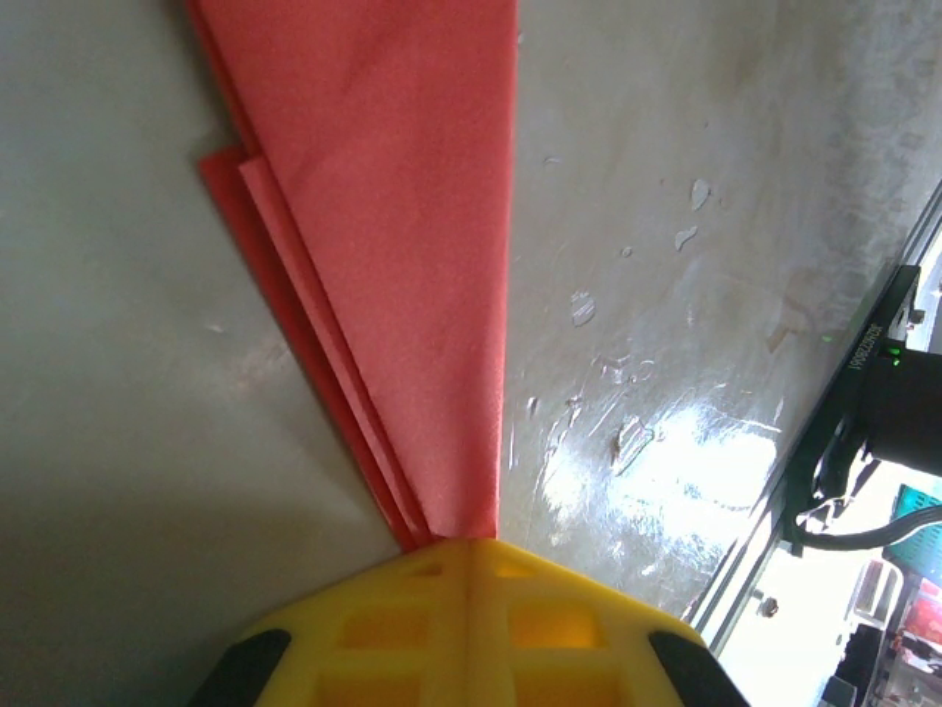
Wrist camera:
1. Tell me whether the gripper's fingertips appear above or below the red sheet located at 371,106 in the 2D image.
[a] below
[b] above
a
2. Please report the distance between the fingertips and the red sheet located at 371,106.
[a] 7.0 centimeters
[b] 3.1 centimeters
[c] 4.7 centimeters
a
